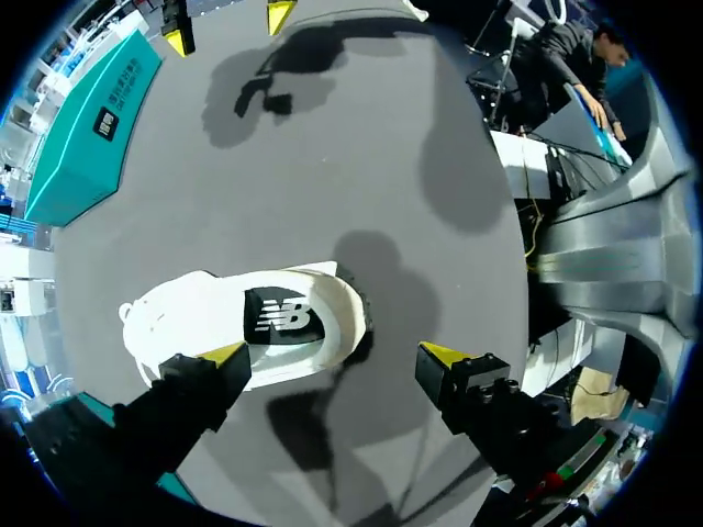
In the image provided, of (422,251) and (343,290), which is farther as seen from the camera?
(422,251)

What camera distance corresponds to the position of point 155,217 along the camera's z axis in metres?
0.24

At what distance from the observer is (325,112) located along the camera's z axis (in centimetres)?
25.4

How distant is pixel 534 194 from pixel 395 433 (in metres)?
0.70

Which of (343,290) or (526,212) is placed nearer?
(343,290)

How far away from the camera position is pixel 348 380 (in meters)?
0.23

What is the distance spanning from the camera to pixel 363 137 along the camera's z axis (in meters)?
0.25

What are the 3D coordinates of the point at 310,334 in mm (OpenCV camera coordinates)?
(-30, 64, 200)

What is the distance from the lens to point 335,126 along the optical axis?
0.25 meters

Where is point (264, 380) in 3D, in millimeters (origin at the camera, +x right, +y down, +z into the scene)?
(-59, 87, 150)

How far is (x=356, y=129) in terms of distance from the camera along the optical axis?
0.25 m

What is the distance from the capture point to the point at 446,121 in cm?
26.0

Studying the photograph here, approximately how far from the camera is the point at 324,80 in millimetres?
258

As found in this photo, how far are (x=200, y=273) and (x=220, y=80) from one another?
31.7 cm

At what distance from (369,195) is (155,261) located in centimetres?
28.7

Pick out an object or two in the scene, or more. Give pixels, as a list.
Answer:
- sneaker (220,318)

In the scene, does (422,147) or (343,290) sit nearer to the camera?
(343,290)

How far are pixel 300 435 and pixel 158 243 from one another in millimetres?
306
